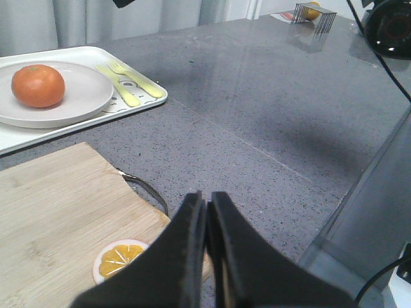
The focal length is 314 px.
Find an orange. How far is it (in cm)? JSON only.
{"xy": [38, 85], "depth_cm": 45.4}
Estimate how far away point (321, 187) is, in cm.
45.1
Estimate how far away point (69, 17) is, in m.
0.690
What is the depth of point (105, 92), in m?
0.540
